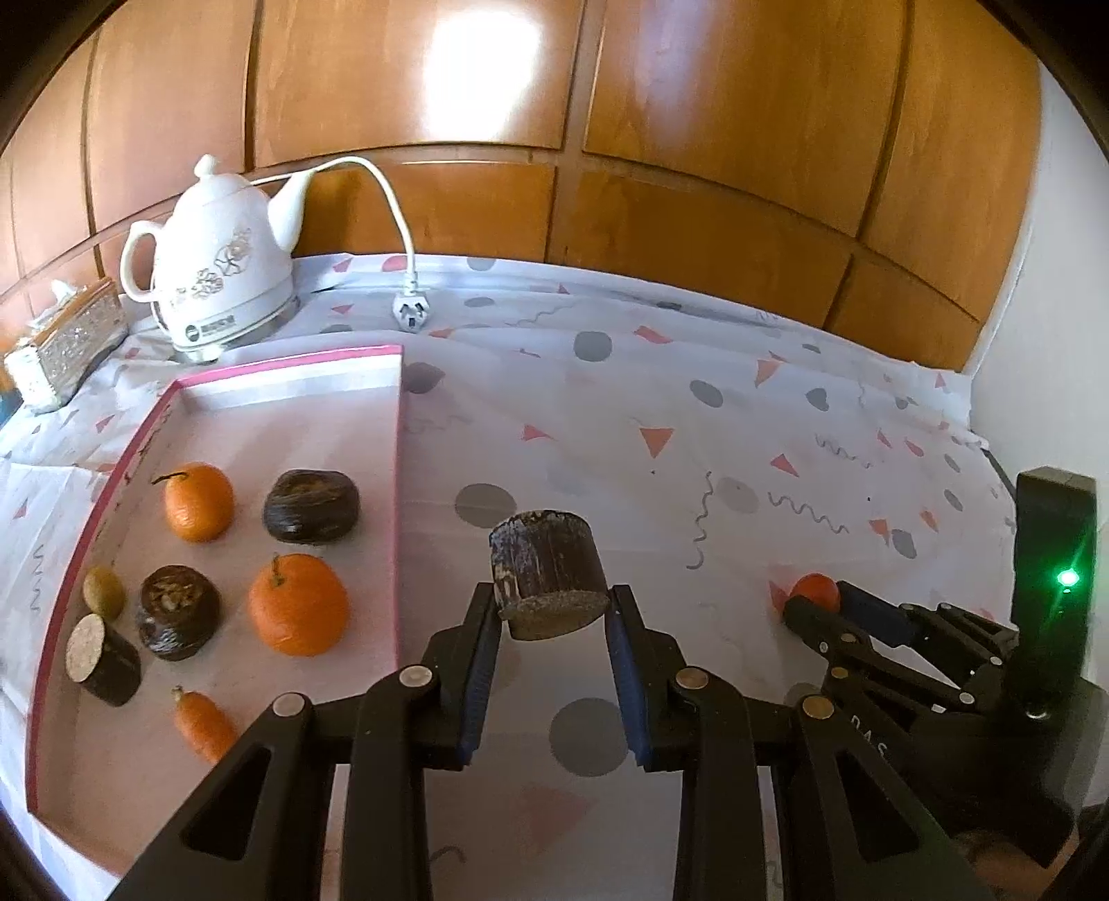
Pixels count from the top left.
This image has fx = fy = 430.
Operator: Planning a pinch grasp on the cut fruit stub near (548,581): how wide is it?
Robot: 30 millimetres
Operator: In three-dimensional space, how far apart are the white kettle near (219,292) and the cut fruit stub near (548,581)?
Robot: 379 millimetres
Operator: If I'm looking through this camera, how far away is the white kettle near (219,292)?
Robot: 260 millimetres
